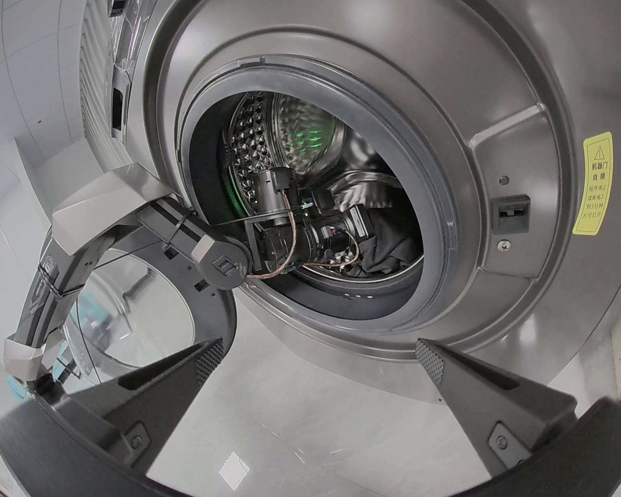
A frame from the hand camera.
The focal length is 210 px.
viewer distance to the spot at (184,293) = 33.3 cm.
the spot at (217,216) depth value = 30.3 cm.
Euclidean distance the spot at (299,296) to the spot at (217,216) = 18.2 cm.
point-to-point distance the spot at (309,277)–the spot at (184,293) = 22.6 cm.
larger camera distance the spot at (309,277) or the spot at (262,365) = The spot at (262,365).
